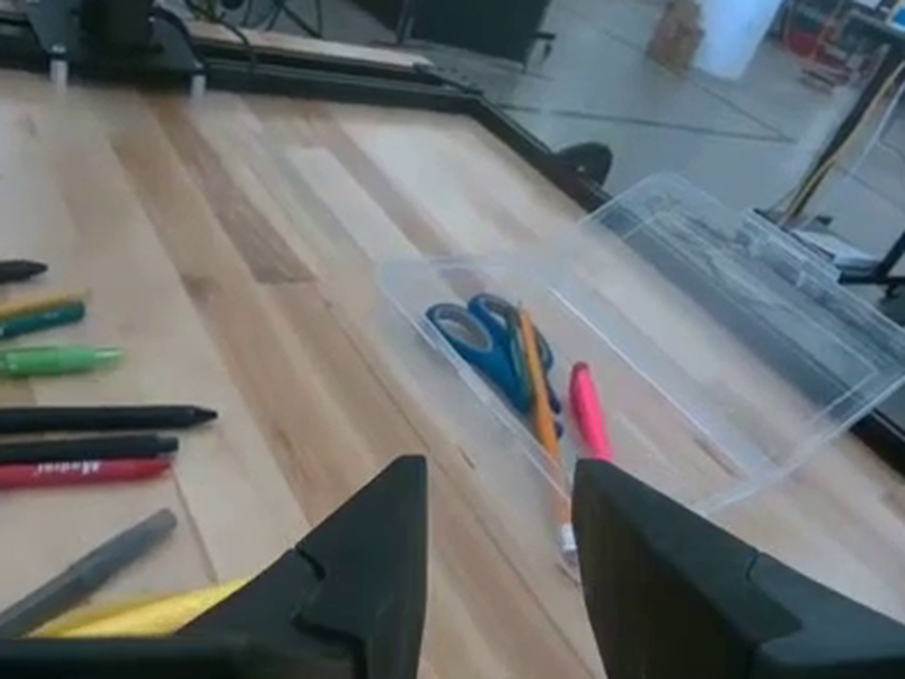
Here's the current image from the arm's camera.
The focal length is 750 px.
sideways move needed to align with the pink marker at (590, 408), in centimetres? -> 7.5cm right.
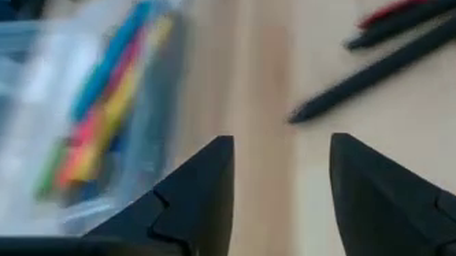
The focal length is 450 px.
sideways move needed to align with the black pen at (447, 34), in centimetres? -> 8.1cm right.
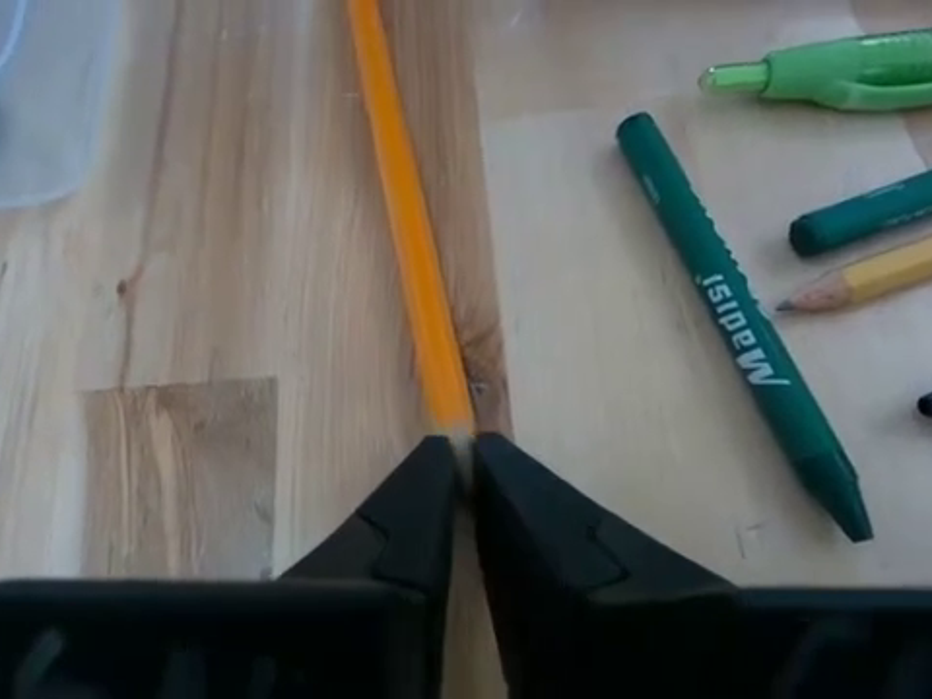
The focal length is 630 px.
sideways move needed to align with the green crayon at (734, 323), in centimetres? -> 4.7cm right.
